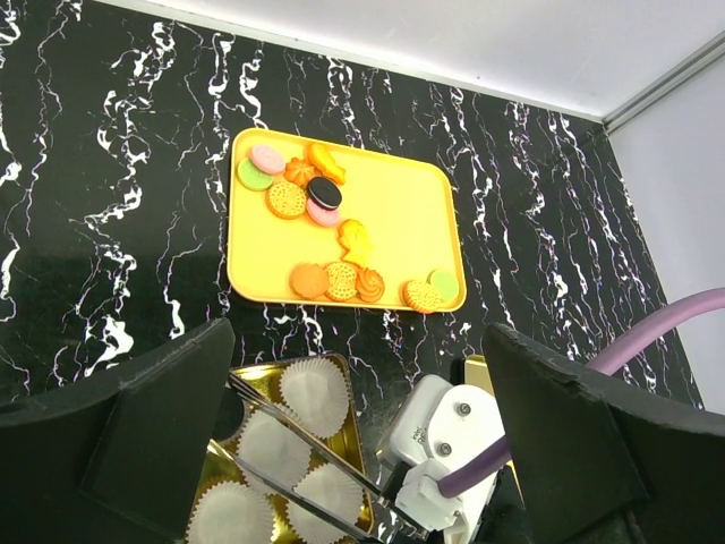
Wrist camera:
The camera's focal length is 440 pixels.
[request] Relative to the gripper, is the orange cookie near x=286, y=197 on the right or the left in this photo?
[reply] left
[request] gripper needs to line up with the black cookie near x=323, y=192. which way should it move sideways, left or right?
[reply] left
[request] Is the green cookie near x=253, y=178 positioned right of where the gripper is?
[reply] no
